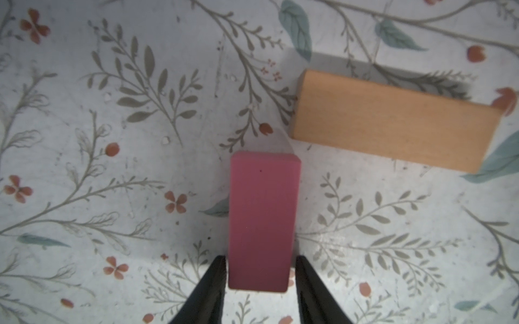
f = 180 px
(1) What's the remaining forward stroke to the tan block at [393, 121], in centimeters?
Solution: 0.5 cm
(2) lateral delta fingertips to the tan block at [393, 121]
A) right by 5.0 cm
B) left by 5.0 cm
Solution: A) right by 5.0 cm
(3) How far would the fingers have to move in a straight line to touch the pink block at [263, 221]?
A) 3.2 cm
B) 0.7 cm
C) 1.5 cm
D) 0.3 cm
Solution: A) 3.2 cm
